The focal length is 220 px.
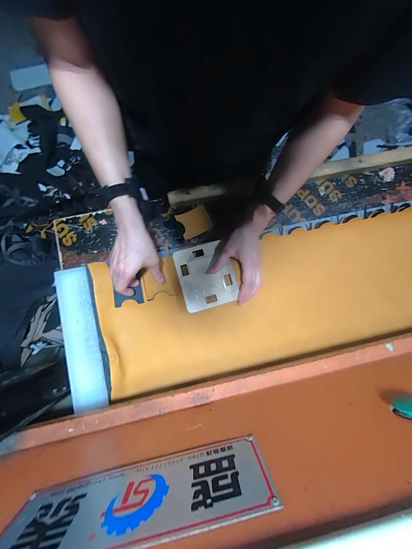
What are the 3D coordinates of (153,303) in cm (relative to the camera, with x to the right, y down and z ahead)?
(-12.3, 6.8, 50.5)

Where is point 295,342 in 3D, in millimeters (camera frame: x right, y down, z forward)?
(221, 170, 539)

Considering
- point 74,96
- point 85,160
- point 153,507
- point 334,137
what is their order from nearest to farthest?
1. point 153,507
2. point 74,96
3. point 334,137
4. point 85,160

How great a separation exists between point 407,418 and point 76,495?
403 millimetres

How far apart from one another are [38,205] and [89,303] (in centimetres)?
99.3

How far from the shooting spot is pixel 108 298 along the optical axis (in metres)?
0.50

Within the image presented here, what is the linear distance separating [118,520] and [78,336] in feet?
1.20

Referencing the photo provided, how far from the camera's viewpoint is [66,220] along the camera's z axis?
1.823ft

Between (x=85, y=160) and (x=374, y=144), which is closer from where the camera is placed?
(x=85, y=160)

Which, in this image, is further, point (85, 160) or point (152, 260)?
point (85, 160)

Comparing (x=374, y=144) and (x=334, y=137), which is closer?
(x=334, y=137)

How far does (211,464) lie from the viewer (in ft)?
0.82

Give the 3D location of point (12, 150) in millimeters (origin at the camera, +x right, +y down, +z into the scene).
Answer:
(-1203, -770, 1349)

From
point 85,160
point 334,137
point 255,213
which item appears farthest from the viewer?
point 85,160

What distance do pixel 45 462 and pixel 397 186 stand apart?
0.98 metres

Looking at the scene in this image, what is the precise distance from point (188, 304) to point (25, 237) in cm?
103.7

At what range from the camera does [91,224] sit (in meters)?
0.56

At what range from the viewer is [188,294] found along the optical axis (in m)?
0.49

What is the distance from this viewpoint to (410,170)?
61.3cm

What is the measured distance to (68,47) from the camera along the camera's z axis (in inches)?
11.24

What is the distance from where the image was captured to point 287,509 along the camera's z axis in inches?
7.46

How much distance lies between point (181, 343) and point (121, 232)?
27.7cm

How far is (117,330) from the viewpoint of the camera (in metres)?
0.49
